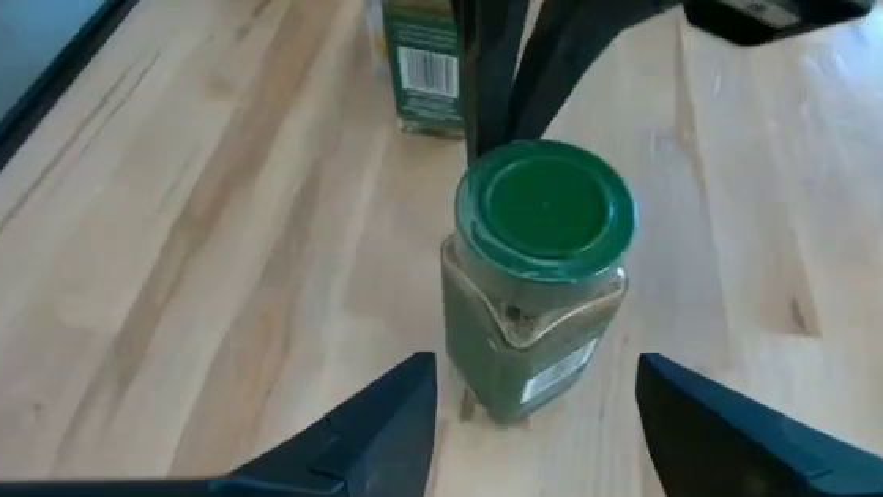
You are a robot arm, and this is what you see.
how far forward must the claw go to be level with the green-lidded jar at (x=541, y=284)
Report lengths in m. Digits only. 0.012
